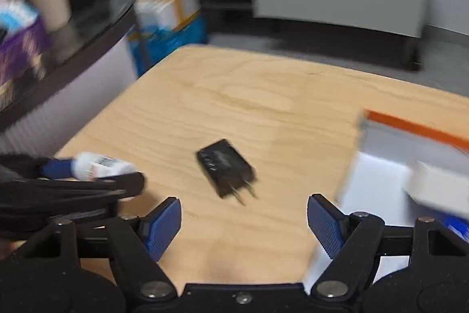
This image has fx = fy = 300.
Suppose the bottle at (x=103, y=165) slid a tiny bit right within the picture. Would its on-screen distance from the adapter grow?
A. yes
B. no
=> B. no
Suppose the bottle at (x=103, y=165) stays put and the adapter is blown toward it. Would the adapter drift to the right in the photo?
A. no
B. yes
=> A. no
